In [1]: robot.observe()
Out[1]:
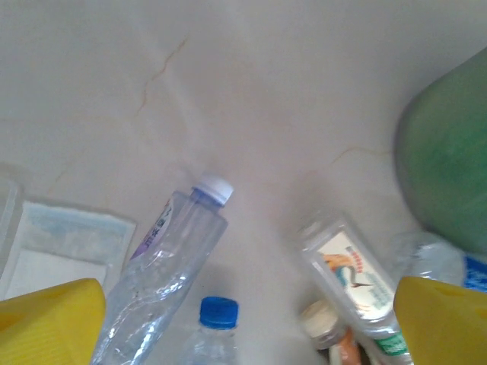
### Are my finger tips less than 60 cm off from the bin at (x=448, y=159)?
yes

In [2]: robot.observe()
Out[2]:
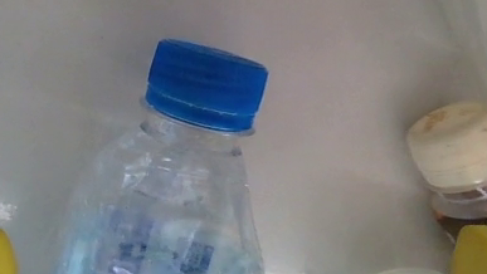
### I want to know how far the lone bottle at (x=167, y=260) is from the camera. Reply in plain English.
12.4 cm.

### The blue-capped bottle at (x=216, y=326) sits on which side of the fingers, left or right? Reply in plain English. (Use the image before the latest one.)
Left, I think.

